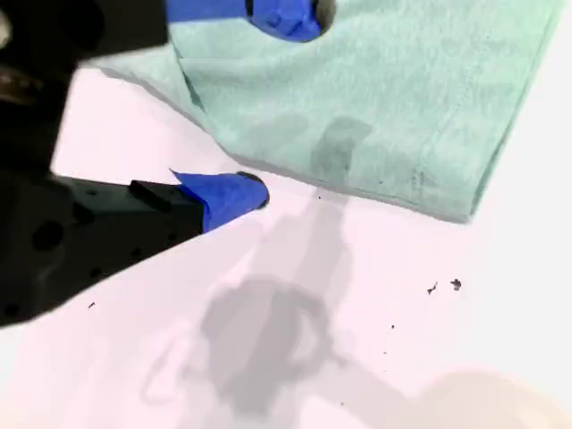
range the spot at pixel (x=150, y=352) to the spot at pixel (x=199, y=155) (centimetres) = 11.1
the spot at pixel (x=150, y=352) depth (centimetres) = 18.7
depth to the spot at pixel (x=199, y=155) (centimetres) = 20.9
